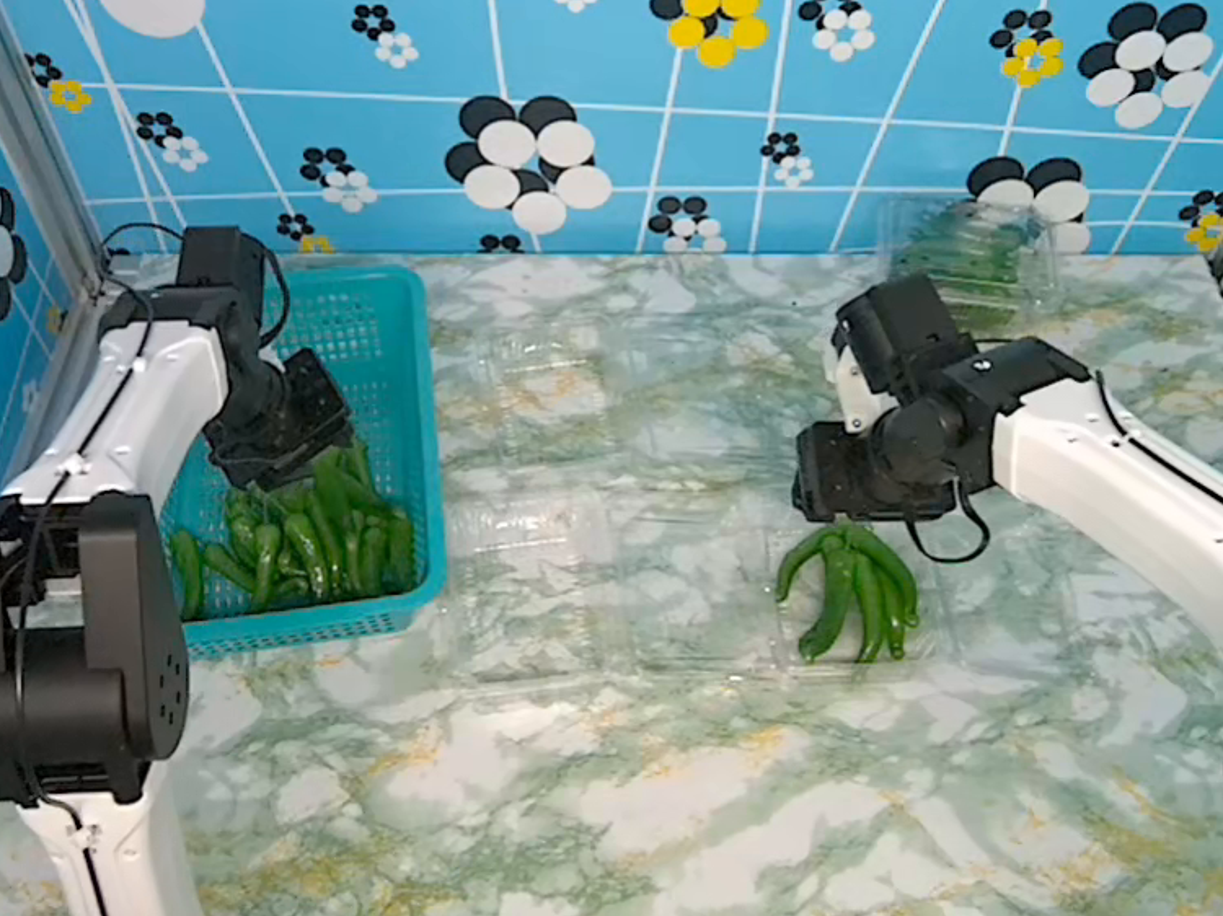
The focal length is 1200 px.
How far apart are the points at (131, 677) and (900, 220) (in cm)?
88.6
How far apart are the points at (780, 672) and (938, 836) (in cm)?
16.1
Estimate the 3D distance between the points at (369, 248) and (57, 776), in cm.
74.7
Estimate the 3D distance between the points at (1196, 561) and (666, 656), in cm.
48.8
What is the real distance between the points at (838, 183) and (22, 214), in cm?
79.3
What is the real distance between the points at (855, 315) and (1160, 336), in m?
0.556
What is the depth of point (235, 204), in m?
1.223
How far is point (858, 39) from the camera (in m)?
1.073
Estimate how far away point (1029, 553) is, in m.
1.018
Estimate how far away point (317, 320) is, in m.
1.203
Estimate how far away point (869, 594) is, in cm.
96.0
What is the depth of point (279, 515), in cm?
96.9
